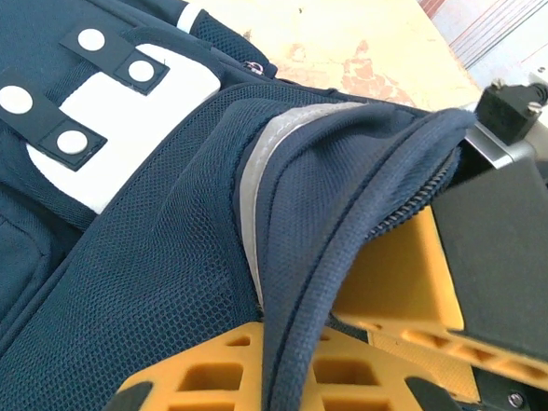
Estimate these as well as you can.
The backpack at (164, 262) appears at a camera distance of 13 cm.
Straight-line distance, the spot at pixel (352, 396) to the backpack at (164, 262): 9 cm.
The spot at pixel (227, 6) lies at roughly 39 cm from the camera.
